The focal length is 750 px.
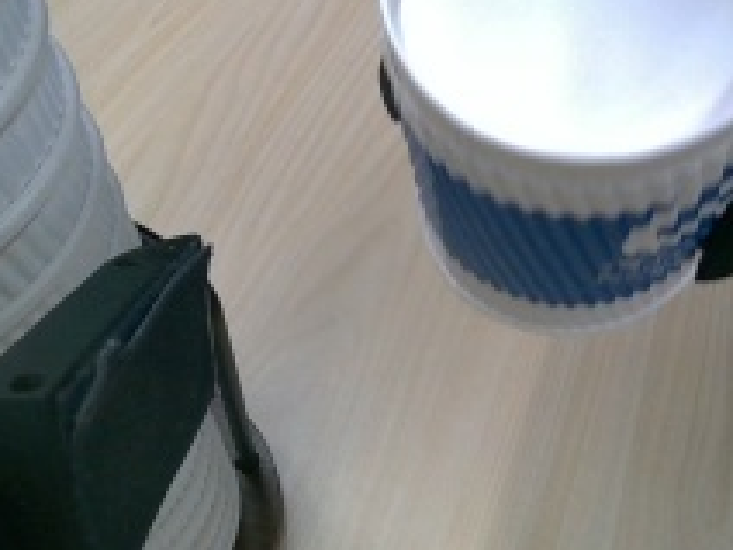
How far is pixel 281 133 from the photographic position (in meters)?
0.403

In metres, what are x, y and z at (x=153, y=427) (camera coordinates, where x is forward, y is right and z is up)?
(0.083, -0.022, -0.016)

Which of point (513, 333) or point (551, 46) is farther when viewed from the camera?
point (513, 333)

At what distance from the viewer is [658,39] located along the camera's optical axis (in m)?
0.098

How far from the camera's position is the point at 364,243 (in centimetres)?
35.9

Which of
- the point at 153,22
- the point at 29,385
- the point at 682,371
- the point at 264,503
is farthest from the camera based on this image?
the point at 153,22

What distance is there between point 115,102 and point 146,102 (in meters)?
0.017

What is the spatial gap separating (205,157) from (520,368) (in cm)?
19.3

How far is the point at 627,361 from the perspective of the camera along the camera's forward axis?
32.1 centimetres

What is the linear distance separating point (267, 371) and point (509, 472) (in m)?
0.106

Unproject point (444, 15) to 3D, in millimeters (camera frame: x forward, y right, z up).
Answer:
(105, 11, 37)

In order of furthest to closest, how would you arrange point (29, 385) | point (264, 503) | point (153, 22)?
point (153, 22) > point (264, 503) > point (29, 385)

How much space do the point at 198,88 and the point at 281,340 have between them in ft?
0.571

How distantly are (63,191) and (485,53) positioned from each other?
0.231 ft

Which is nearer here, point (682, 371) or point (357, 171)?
point (682, 371)

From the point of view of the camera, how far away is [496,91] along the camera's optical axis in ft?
0.335

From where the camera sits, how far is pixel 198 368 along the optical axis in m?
0.094

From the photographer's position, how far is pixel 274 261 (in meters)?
0.352

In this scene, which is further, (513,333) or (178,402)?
(513,333)

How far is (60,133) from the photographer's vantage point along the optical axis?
121mm

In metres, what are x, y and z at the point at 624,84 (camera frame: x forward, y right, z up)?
(0.099, 0.035, 0.026)

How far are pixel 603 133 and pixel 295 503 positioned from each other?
22.1 centimetres

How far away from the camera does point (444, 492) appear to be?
28.7cm
